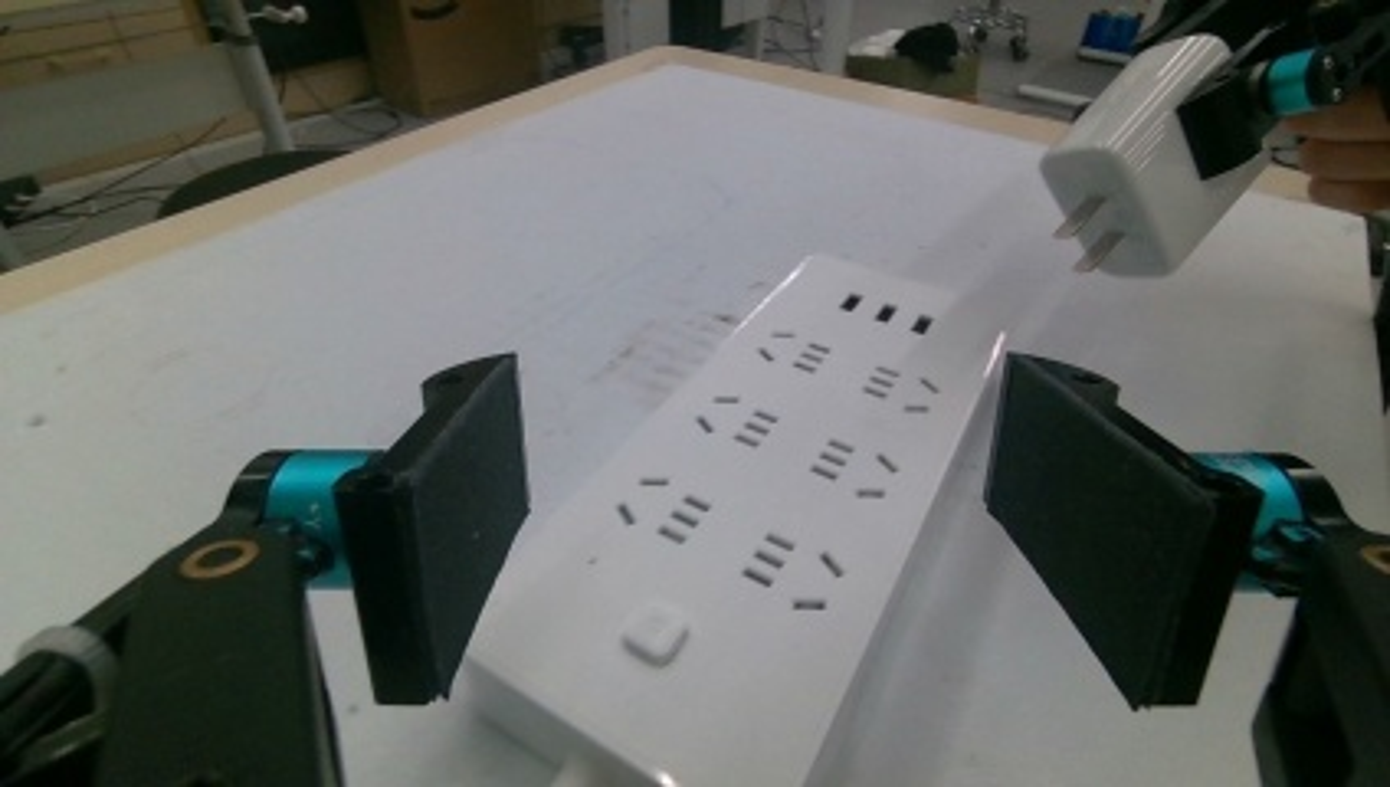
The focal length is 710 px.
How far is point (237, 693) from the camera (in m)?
0.049
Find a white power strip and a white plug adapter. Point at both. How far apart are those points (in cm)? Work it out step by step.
White power strip: at (686, 608), depth ≈ 17.2 cm
White plug adapter: at (1132, 191), depth ≈ 19.1 cm
Offset across the image ≈ 16.1 cm
Depth offset = 19.1 - 17.2 = 1.9 cm
Distance = √(offset across the image² + depth offset²) = √(16.1² + 1.9²) = 16.2 cm
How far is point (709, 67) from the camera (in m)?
0.652
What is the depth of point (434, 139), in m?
0.499
